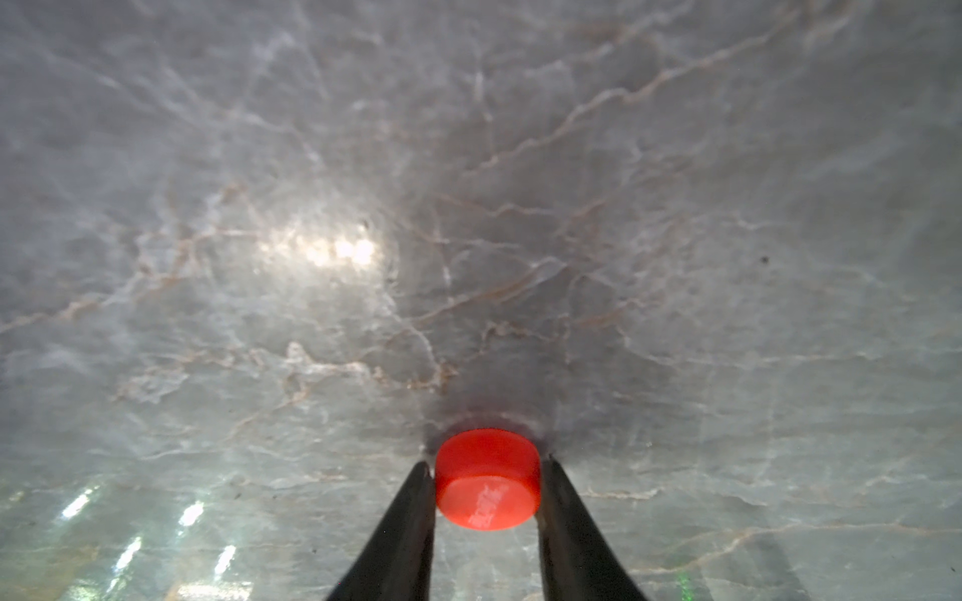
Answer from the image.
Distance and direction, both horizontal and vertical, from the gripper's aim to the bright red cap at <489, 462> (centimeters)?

0.1 cm to the right; 1.5 cm up

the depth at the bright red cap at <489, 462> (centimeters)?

8.3 cm

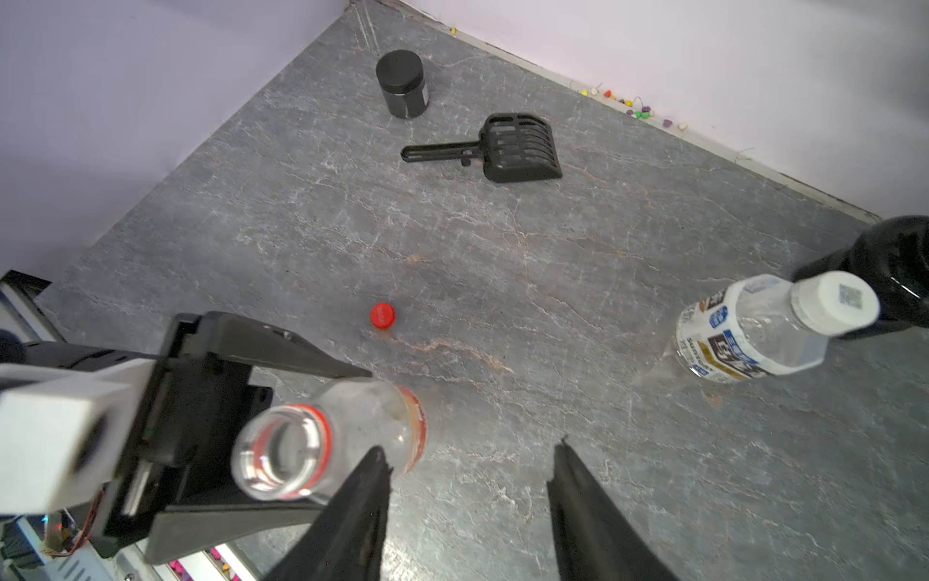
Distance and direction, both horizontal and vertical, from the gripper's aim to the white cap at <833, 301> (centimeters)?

19.7 cm to the right; 0.1 cm up

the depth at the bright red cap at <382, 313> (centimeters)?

40.1 cm

